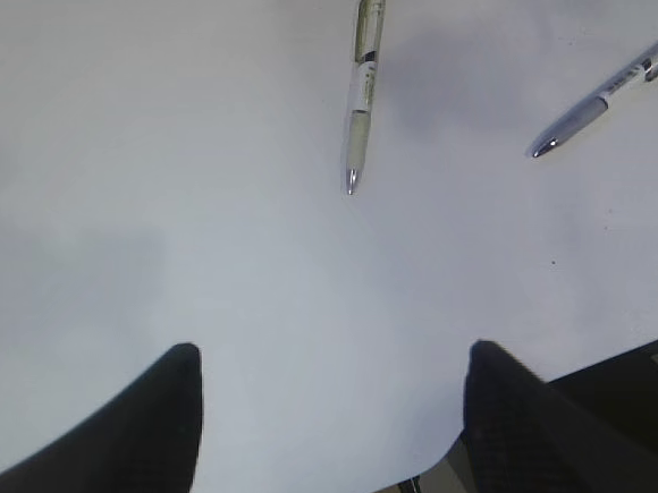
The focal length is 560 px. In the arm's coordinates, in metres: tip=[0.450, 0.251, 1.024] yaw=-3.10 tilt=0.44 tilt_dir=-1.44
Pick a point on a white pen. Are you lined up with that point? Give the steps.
White pen: at (371, 10)
Where the gripper would land: (344, 309)
Error right in the image ≈ 0.017 m
Error up in the image ≈ 0.196 m
Image right, in the arm's axes = (cos(yaw), sin(yaw)) = (cos(-3.10), sin(-3.10)) = (-0.999, -0.042)
Image up, in the arm's axes = (-sin(yaw), cos(yaw)) = (0.042, -0.999)
Move = error right * image right + error up * image up = 0.017 * (-0.999, -0.042) + 0.196 * (0.042, -0.999) = (-0.009, -0.197) m
Goal = tip + move = (0.450, 0.251) + (-0.009, -0.197) = (0.441, 0.054) m
Distance to move = sqrt((-0.009)^2 + (-0.197)^2) = 0.197 m
Lined up (within 0.02 m)? 0.197 >= 0.02, so no
